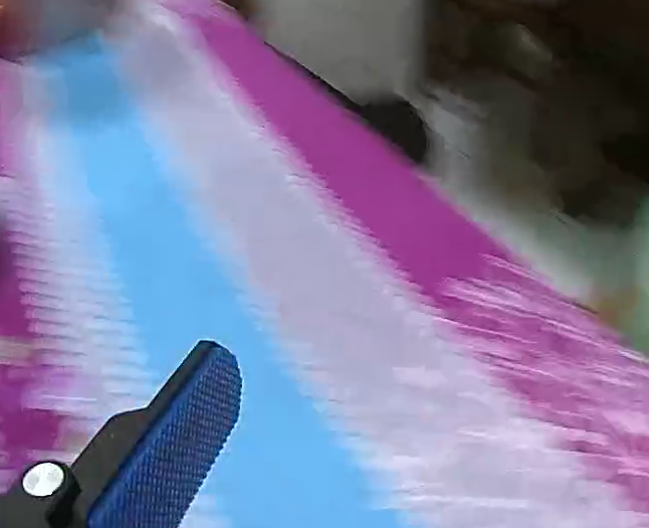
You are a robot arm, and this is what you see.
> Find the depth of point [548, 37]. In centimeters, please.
126.5
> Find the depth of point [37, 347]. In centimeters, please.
24.4
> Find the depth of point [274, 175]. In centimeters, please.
32.2
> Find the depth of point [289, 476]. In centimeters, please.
20.3
